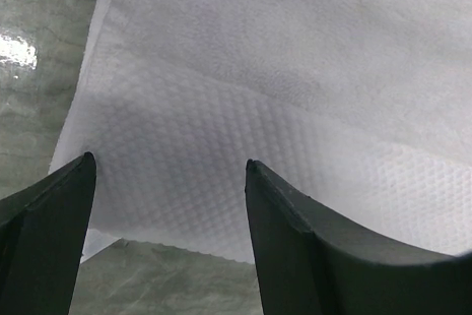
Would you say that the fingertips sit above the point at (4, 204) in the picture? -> Yes
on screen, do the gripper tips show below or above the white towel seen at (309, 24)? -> Below
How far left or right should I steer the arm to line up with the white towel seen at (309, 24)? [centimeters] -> Right by 5.1 centimeters
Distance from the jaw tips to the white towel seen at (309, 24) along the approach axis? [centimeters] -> 3.9 centimeters
